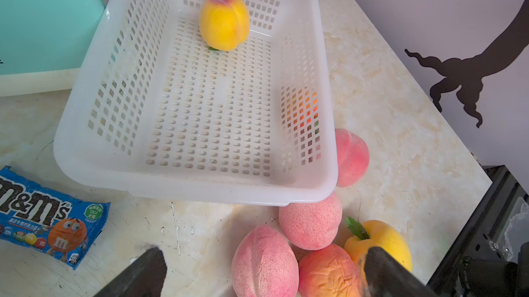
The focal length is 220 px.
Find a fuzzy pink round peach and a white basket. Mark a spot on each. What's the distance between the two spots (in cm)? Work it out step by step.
Fuzzy pink round peach: pixel (265, 266), depth ~ 21.7 cm
White basket: pixel (186, 121), depth ~ 30.9 cm
Gap in the image plane ~ 18.2 cm
Depth gap = 30.9 - 21.7 = 9.2 cm
Distance = sqrt(gap in the image plane**2 + depth gap**2) = sqrt(18.2**2 + 9.2**2) = 20.4 cm
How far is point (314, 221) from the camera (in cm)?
24.4
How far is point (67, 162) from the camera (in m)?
0.165
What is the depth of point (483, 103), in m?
0.521
